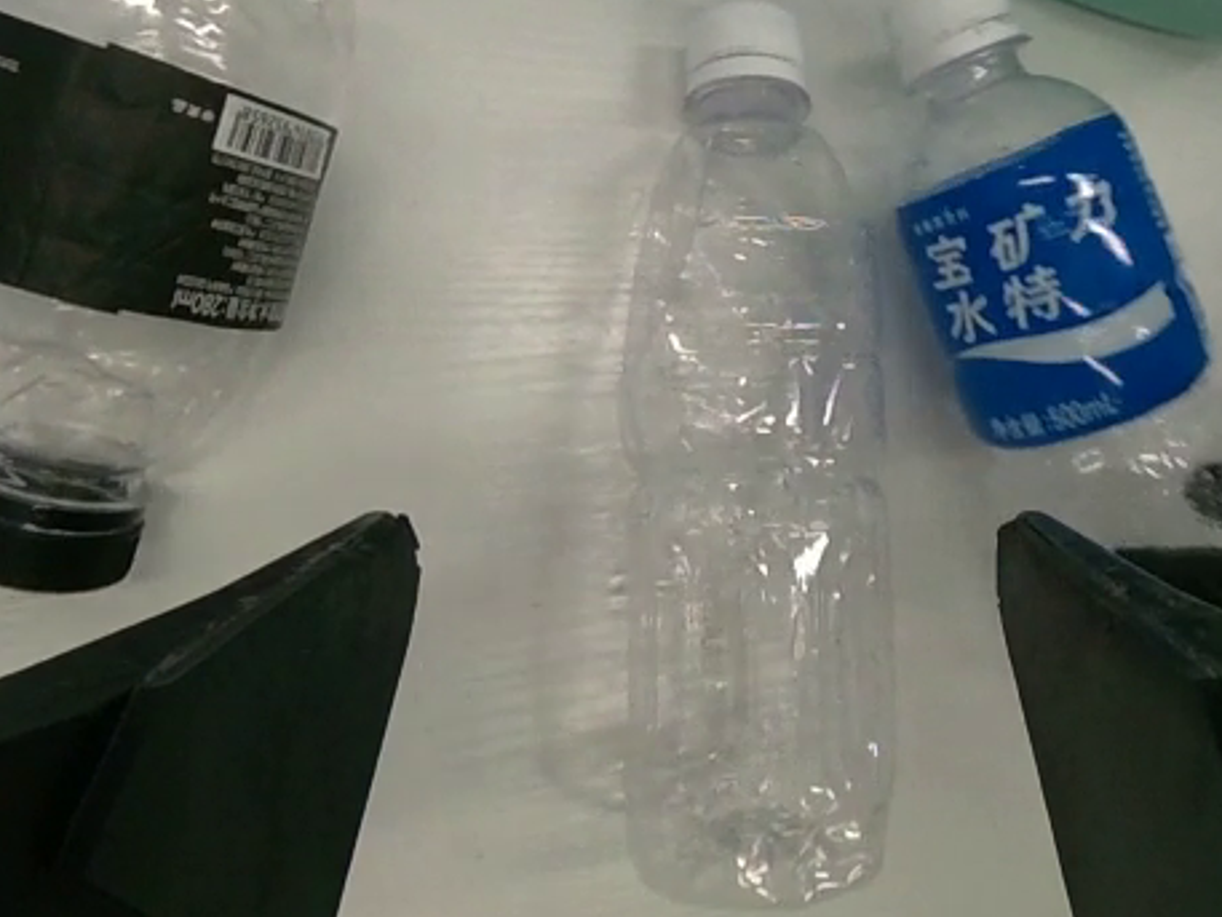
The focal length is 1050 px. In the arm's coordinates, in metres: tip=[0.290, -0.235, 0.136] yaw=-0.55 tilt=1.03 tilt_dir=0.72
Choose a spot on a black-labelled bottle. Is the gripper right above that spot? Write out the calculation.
Black-labelled bottle: pixel (132, 151)
Going straight down, the gripper lands at: (509, 516)
Error right in the picture: about -0.078 m
Error up in the picture: about 0.062 m
Picture right, in the arm's axes = (cos(yaw), sin(yaw)) = (cos(-0.55), sin(-0.55)) = (0.853, -0.523)
Picture up, in the arm's axes = (-sin(yaw), cos(yaw)) = (0.523, 0.853)
Move = error right * picture right + error up * picture up = -0.078 * (0.853, -0.523) + 0.062 * (0.523, 0.853) = (-0.034, 0.094) m
Target = tip + move = (0.290, -0.235) + (-0.034, 0.094) = (0.256, -0.141) m
Length of the move = sqrt((-0.034)^2 + 0.094^2) = 0.100 m
Lined up (within 0.02 m)? 0.100 >= 0.02, so no
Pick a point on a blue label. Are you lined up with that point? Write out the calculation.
Blue label: pixel (1057, 298)
Going straight down, the gripper lands at: (509, 516)
Error right in the picture: about 0.110 m
Error up in the picture: about 0.050 m
Picture right, in the arm's axes = (cos(yaw), sin(yaw)) = (cos(-0.55), sin(-0.55)) = (0.853, -0.523)
Picture up, in the arm's axes = (-sin(yaw), cos(yaw)) = (0.523, 0.853)
Move = error right * picture right + error up * picture up = 0.110 * (0.853, -0.523) + 0.050 * (0.523, 0.853) = (0.120, -0.015) m
Target = tip + move = (0.290, -0.235) + (0.120, -0.015) = (0.410, -0.250) m
Length of the move = sqrt(0.120^2 + (-0.015)^2) = 0.121 m
Lined up (within 0.02 m)? 0.121 >= 0.02, so no
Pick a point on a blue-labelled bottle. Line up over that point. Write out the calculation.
Blue-labelled bottle: pixel (1036, 228)
Going straight down, the gripper lands at: (509, 516)
Error right in the picture: about 0.104 m
Error up in the picture: about 0.066 m
Picture right, in the arm's axes = (cos(yaw), sin(yaw)) = (cos(-0.55), sin(-0.55)) = (0.853, -0.523)
Picture up, in the arm's axes = (-sin(yaw), cos(yaw)) = (0.523, 0.853)
Move = error right * picture right + error up * picture up = 0.104 * (0.853, -0.523) + 0.066 * (0.523, 0.853) = (0.123, 0.002) m
Target = tip + move = (0.290, -0.235) + (0.123, 0.002) = (0.413, -0.233) m
Length of the move = sqrt(0.123^2 + 0.002^2) = 0.123 m
Lined up before the move (within 0.02 m)? 0.123 >= 0.02, so no
